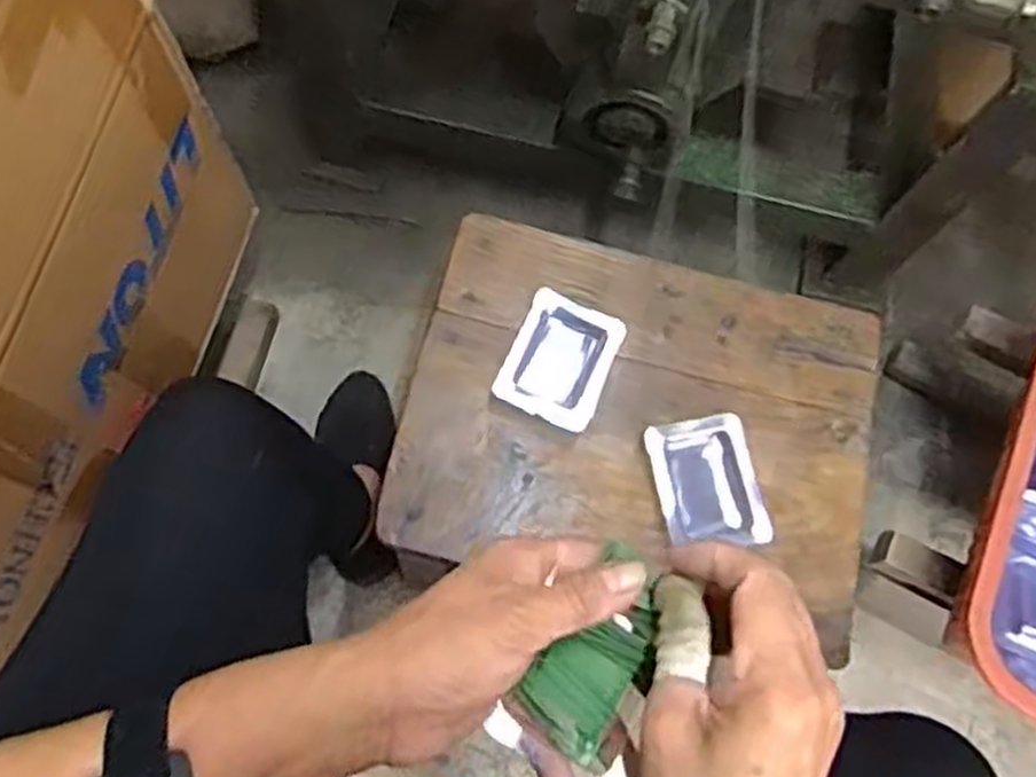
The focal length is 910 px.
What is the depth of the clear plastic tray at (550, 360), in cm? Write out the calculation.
Opposite edges: (584, 306), (532, 416)
Actual size: about 8.5 cm
Size in the image = sqrt((584 - 532)^2 + (416 - 306)^2) = 122 px
Distance from the camera = focal length * actual size / size in the image = 910 * 8.5 / 122 = 63.4 cm
